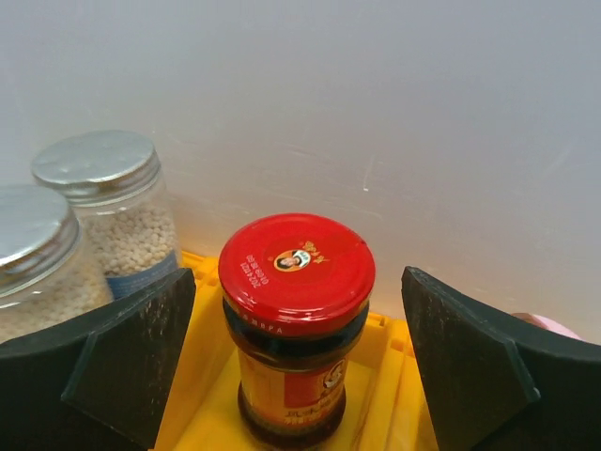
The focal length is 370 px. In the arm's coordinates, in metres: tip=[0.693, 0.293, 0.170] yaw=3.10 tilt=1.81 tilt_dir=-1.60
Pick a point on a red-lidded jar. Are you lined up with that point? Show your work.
Red-lidded jar: at (295, 319)
Spot straight below the gripper: (297, 277)
Error right in the image ≈ 0.000 m
Error up in the image ≈ -0.021 m
Image right, in the arm's axes = (cos(yaw), sin(yaw)) = (cos(3.10), sin(3.10)) = (-0.999, 0.042)
Image up, in the arm's axes = (-sin(yaw), cos(yaw)) = (-0.042, -0.999)
Move = error right * image right + error up * image up = 0.000 * (-0.999, 0.042) + (-0.021) * (-0.042, -0.999) = (0.001, 0.021) m
Goal = tip + move = (0.693, 0.293) + (0.001, 0.021) = (0.694, 0.314) m
Length of the move = sqrt(0.001^2 + 0.021^2) = 0.021 m
Lined up (within 0.02 m)? 0.021 >= 0.02, so no
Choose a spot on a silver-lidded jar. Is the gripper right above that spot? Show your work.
Silver-lidded jar: at (113, 211)
Spot straight below the gripper: (297, 277)
Error right in the image ≈ -0.090 m
Error up in the image ≈ 0.037 m
Image right, in the arm's axes = (cos(yaw), sin(yaw)) = (cos(3.10), sin(3.10)) = (-0.999, 0.042)
Image up, in the arm's axes = (-sin(yaw), cos(yaw)) = (-0.042, -0.999)
Move = error right * image right + error up * image up = -0.090 * (-0.999, 0.042) + 0.037 * (-0.042, -0.999) = (0.088, -0.041) m
Goal = tip + move = (0.693, 0.293) + (0.088, -0.041) = (0.781, 0.252) m
Length of the move = sqrt(0.088^2 + (-0.041)^2) = 0.097 m
Lined up (within 0.02 m)? 0.097 >= 0.02, so no
